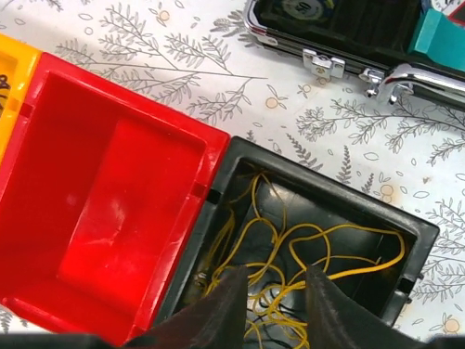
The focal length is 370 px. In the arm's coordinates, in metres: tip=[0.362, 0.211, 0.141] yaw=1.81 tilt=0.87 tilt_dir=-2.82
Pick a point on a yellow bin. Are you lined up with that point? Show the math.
Yellow bin: pixel (10, 60)
Spot straight below the gripper: (295, 252)
Error right in the picture ≈ -0.161 m
Error up in the picture ≈ 0.115 m
Picture right, in the arm's axes = (cos(yaw), sin(yaw)) = (cos(1.81), sin(1.81)) = (-0.237, 0.972)
Picture up, in the arm's axes = (-sin(yaw), cos(yaw)) = (-0.972, -0.237)
Move = error right × picture right + error up × picture up = -0.161 × (-0.237, 0.972) + 0.115 × (-0.972, -0.237) = (-0.074, -0.184) m
New position = tip + move = (0.362, 0.211) + (-0.074, -0.184) = (0.288, 0.027) m
Length of the move = √((-0.074)² + (-0.184)²) = 0.198 m
Lined up (within 0.02 m)? 0.198 ≥ 0.02, so no
